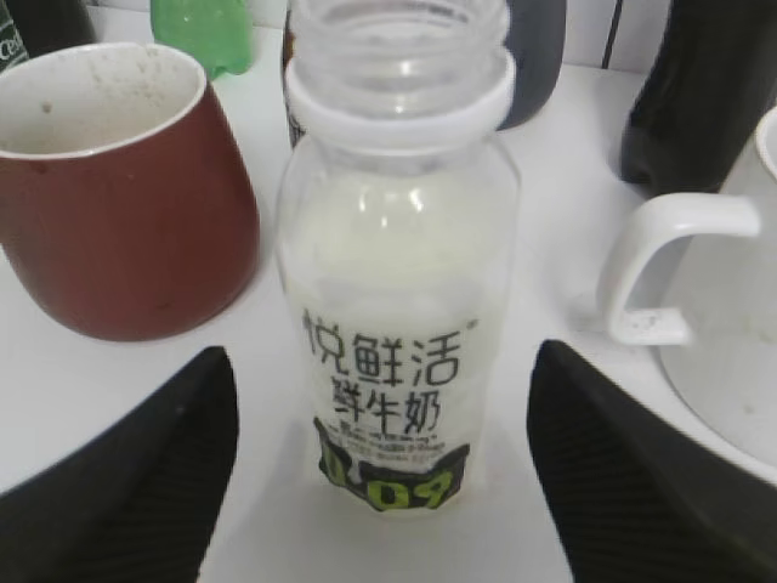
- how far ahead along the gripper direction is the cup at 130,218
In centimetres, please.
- 7.6 centimetres
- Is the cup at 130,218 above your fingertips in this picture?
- Yes
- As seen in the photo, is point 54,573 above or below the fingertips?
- Below
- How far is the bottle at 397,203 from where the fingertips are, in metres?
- 0.040 metres
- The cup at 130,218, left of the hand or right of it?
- Left
